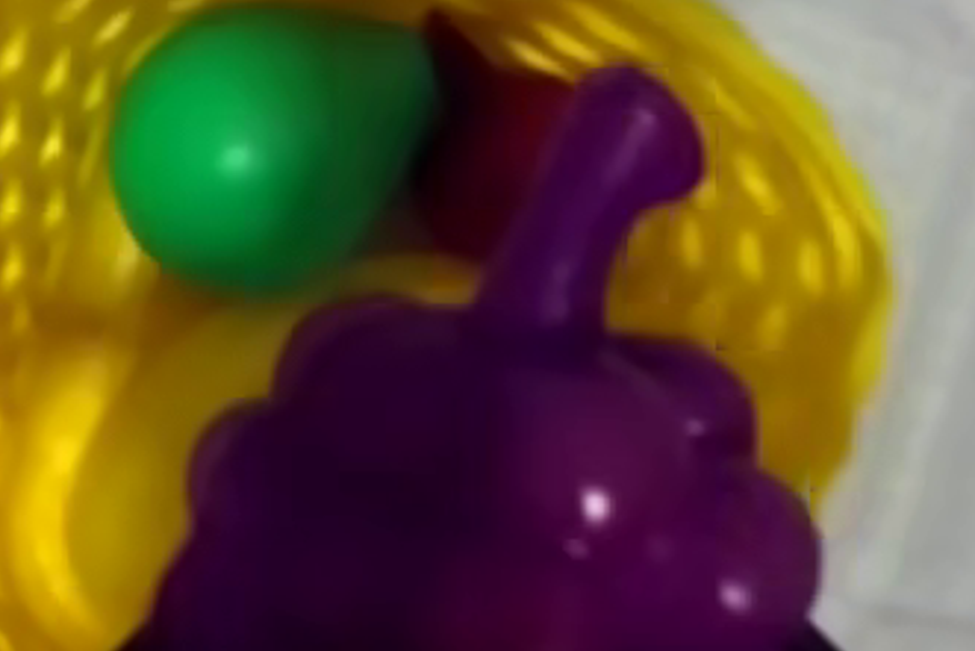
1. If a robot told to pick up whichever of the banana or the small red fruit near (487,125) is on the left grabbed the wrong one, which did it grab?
The small red fruit
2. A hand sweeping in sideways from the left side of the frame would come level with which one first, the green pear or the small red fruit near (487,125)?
The green pear
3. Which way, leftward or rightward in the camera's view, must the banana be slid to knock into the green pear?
Rightward
